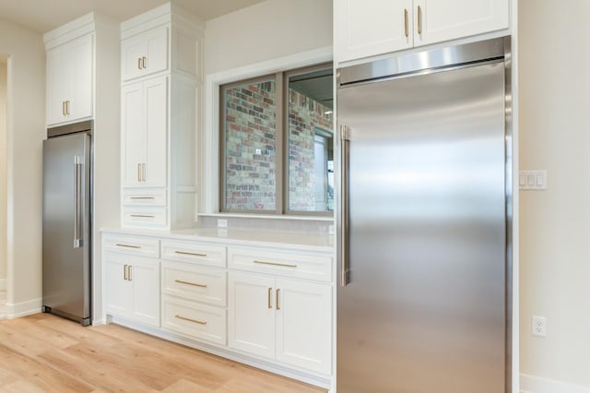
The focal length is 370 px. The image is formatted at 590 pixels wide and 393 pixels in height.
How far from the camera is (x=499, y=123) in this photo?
1672mm

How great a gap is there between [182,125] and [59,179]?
1.32 meters

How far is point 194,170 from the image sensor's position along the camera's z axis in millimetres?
3477

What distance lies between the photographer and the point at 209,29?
3.49 metres

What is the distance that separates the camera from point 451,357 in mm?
1762

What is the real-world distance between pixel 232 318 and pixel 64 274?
1.95m

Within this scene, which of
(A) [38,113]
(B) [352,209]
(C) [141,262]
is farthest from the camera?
(A) [38,113]

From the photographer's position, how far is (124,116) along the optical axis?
352 centimetres

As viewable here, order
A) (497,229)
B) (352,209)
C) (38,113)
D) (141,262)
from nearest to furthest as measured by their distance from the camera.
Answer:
(497,229) < (352,209) < (141,262) < (38,113)

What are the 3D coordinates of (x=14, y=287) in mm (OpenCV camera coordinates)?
(-2681, 867, 3539)

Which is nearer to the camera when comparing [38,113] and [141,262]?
[141,262]

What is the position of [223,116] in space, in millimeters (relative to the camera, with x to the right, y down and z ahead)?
(-689, -769, 3572)

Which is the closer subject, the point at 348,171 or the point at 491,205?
the point at 491,205

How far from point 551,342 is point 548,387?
0.25m

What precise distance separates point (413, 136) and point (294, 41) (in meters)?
1.63

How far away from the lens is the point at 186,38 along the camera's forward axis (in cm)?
335

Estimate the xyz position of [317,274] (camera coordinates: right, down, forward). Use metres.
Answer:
(0.14, 0.47, 2.22)

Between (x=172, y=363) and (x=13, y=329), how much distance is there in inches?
67.5

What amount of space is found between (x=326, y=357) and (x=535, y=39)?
86.1 inches

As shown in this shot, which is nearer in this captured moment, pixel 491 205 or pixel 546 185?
pixel 491 205

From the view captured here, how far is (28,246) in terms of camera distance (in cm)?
365

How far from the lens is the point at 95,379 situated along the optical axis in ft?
7.71

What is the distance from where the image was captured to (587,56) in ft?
6.48
